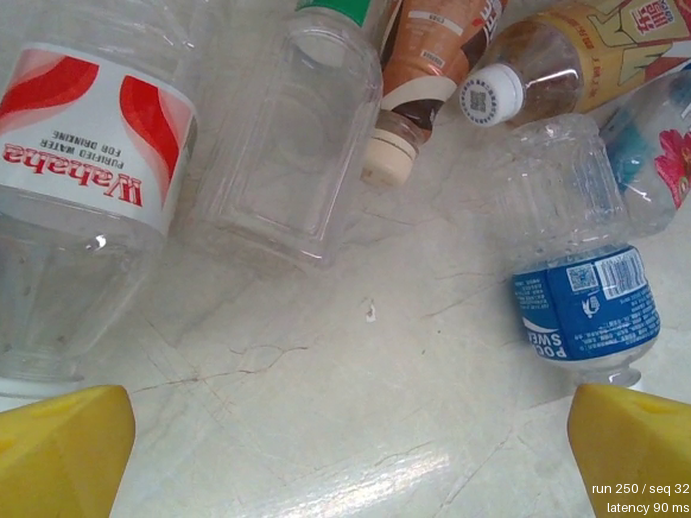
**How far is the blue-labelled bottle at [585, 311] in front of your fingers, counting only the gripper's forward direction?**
around 11 cm

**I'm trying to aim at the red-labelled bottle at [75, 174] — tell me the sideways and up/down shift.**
8 cm to the left; 3 cm up

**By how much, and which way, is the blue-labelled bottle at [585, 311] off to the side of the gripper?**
11 cm to the right

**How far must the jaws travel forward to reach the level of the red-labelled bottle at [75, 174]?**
around 7 cm

